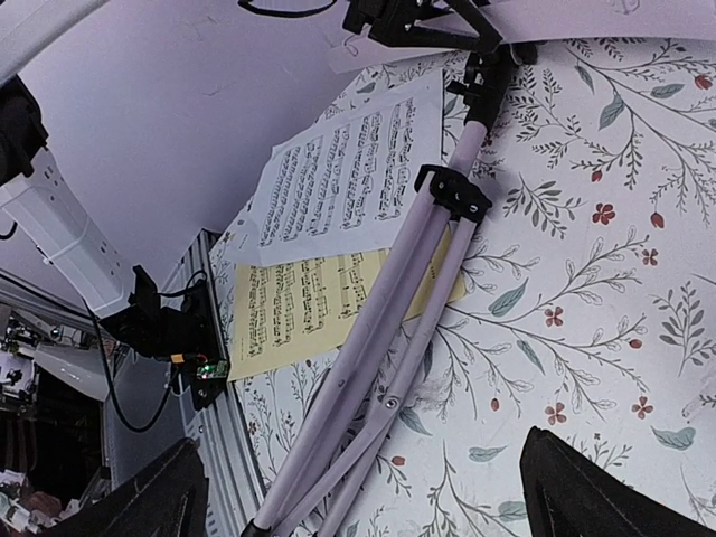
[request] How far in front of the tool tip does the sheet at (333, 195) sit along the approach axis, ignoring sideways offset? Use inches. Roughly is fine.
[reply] ~14 inches
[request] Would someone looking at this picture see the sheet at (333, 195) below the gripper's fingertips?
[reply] no
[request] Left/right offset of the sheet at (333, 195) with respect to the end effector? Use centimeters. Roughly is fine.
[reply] 3 centimeters left
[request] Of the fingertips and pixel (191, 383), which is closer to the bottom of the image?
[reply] the fingertips
